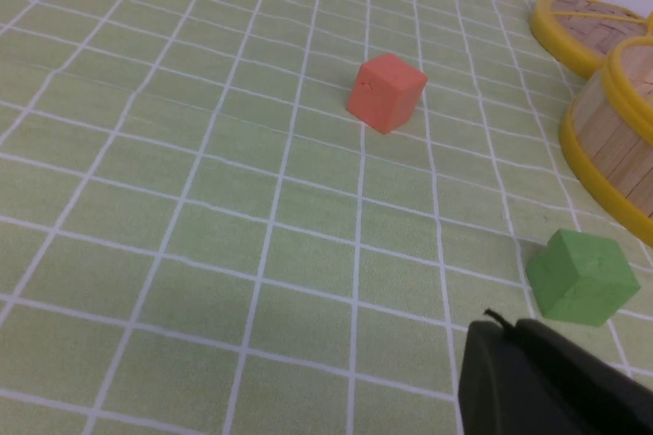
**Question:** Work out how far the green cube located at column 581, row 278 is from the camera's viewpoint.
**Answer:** From where the picture was taken, the green cube located at column 581, row 278 is about 0.266 m away.

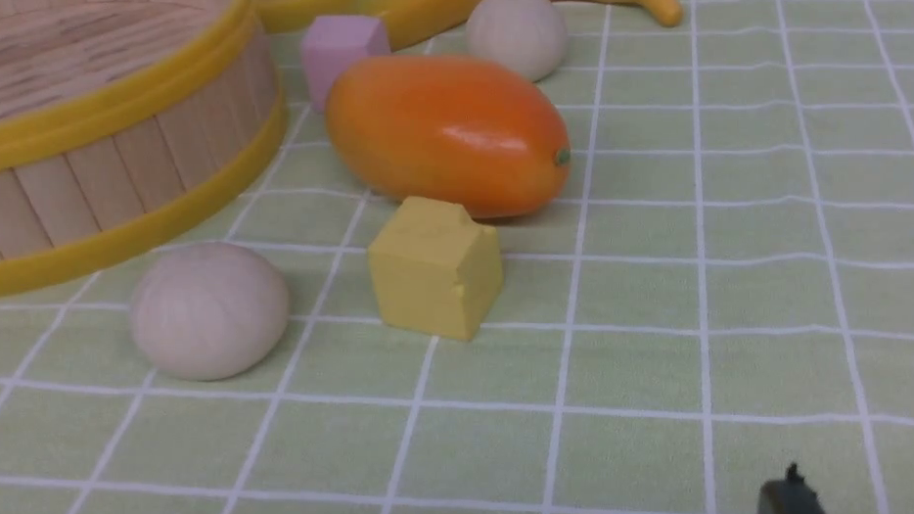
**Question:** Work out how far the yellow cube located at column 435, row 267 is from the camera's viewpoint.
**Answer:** From where the picture was taken, the yellow cube located at column 435, row 267 is about 0.299 m away.

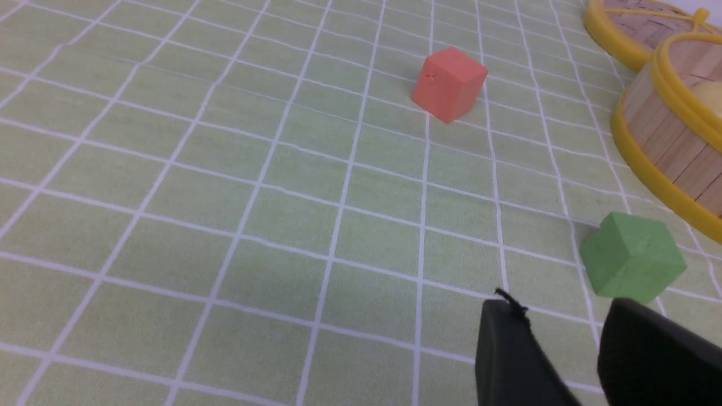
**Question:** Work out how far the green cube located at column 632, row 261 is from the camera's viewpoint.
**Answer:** From where the picture was taken, the green cube located at column 632, row 261 is about 0.266 m away.

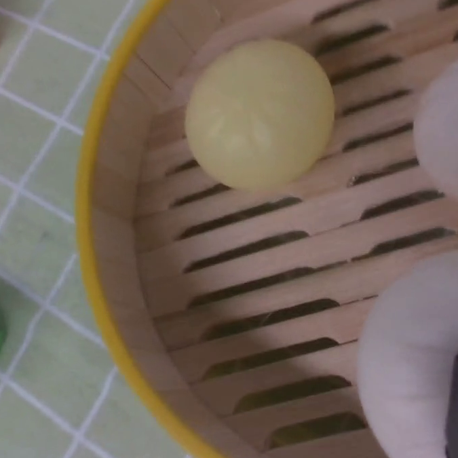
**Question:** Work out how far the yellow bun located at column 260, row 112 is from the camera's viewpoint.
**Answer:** From where the picture was taken, the yellow bun located at column 260, row 112 is about 0.210 m away.

